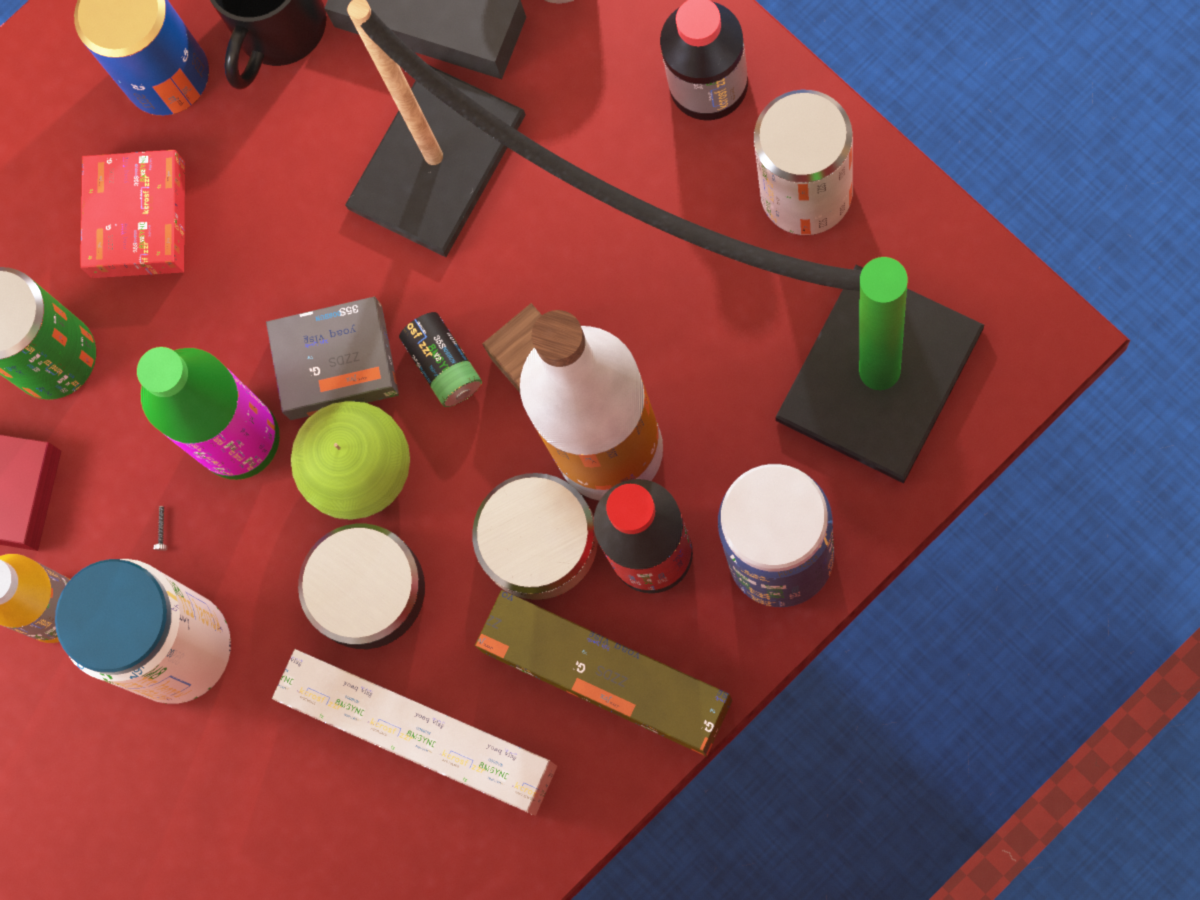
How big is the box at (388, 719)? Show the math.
Real size ≈ 19.8 cm
Edges: (284, 673), (546, 790)
Size in the image = √((546 - 284)² + (790 - 673)²) = 287 px
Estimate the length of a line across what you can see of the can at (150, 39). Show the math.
Real size ≈ 6.5 cm
Edges: (109, 74), (178, 17)
Size in the image = √((178 - 109)² + (74 - 17)²) = 89 px
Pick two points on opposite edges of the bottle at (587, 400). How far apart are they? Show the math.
Real size ≈ 7.3 cm
Edges: (533, 421), (641, 380)
Size in the image = √((641 - 533)² + (421 - 380)²) = 116 px
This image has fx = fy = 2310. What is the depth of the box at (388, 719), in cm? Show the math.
Depth = focal length · real size / size in the image = 2310 · 19.8 / 287 = 159.4 cm
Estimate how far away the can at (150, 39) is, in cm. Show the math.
Depth = focal length · real size / size in the image = 2310 · 6.5 / 89 = 168.7 cm
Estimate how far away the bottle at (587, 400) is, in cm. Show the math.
Depth = focal length · real size / size in the image = 2310 · 7.3 / 116 = 145.4 cm
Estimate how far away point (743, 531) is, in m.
1.468
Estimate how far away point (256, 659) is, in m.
1.634
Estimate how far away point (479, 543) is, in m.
1.600
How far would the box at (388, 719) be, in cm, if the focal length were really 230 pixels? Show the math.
Depth = focal length · real size / size in the image = 230 · 19.8 / 287 = 15.9 cm
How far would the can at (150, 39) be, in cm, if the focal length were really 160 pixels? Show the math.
Depth = focal length · real size / size in the image = 160 · 6.5 / 89 = 11.7 cm
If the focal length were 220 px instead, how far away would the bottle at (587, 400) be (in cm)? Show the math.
Depth = focal length · real size / size in the image = 220 · 7.3 / 116 = 13.8 cm
